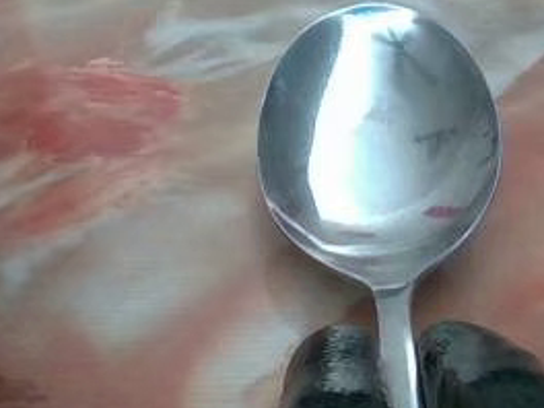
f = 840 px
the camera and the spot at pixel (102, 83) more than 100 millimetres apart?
Yes

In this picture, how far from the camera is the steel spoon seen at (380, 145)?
14.1 centimetres

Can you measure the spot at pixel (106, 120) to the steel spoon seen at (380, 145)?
7.2 centimetres

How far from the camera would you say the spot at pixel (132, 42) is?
21.7 centimetres

